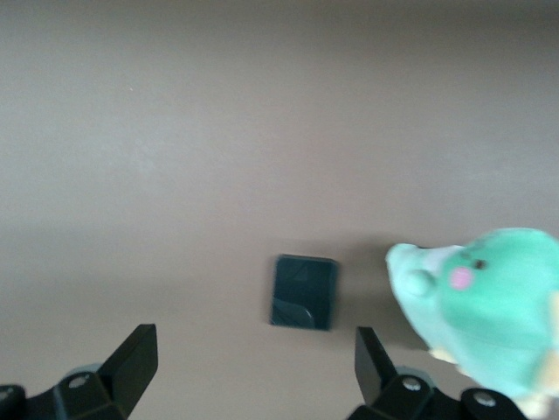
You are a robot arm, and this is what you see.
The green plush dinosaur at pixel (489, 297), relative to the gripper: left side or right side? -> It's right for the green plush dinosaur at pixel (489, 297).
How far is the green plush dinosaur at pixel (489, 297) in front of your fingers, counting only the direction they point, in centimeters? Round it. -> It's 7 centimeters.
